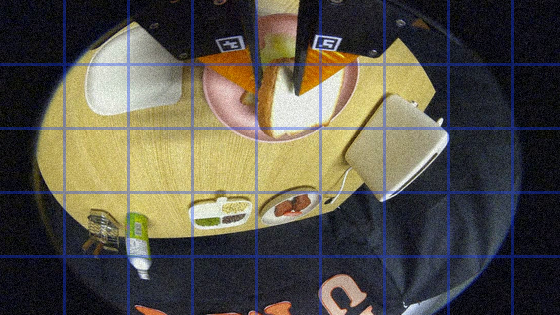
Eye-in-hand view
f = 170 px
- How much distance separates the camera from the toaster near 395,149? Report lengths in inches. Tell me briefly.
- It's roughly 10.4 in from the lens.
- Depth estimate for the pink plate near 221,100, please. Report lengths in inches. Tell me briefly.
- It's roughly 7.0 in from the lens.
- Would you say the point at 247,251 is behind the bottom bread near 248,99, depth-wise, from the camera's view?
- yes
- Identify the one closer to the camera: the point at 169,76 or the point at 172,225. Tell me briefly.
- That's the point at 169,76.
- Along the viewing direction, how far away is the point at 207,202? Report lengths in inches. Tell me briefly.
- Roughly 12.5 in from the viewpoint.
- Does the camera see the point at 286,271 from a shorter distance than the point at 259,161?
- no
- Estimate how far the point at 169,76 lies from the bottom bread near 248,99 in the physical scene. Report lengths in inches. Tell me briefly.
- approx 4.1 in
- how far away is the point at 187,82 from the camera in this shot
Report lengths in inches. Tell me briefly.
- 6.2 in, roughly.
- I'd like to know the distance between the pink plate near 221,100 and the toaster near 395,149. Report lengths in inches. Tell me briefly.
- That's roughly 12.0 in.
